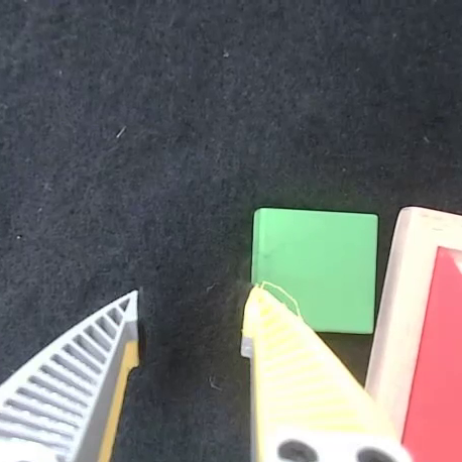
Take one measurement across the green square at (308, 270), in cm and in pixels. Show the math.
Physical size ≈ 3.5 cm
Opposite edges: (251, 268), (376, 273)
Apparent size = sqrt((376 - 251)^2 + (273 - 268)^2) = 125 px
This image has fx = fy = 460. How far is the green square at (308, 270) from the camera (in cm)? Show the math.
Depth = focal length * physical size / apparent size = 460 * 3.5 / 125 = 12.9 cm
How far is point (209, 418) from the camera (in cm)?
13.6
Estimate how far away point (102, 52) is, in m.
0.14
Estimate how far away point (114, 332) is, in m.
0.11
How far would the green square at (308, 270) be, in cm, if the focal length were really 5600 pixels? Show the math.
Depth = focal length * physical size / apparent size = 5600 * 3.5 / 125 = 156.8 cm
